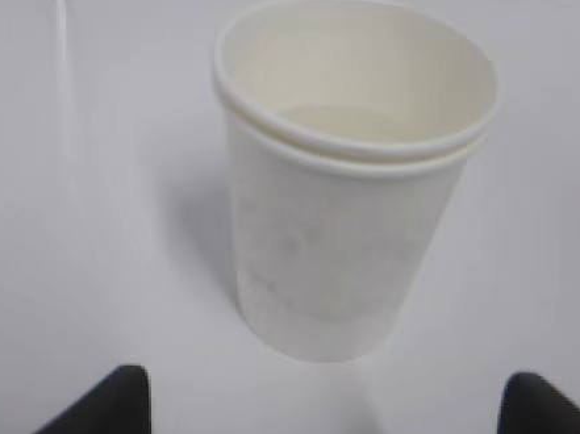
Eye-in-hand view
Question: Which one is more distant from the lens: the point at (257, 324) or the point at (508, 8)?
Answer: point at (508, 8)

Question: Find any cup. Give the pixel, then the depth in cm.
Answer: (347, 197), 13.7 centimetres

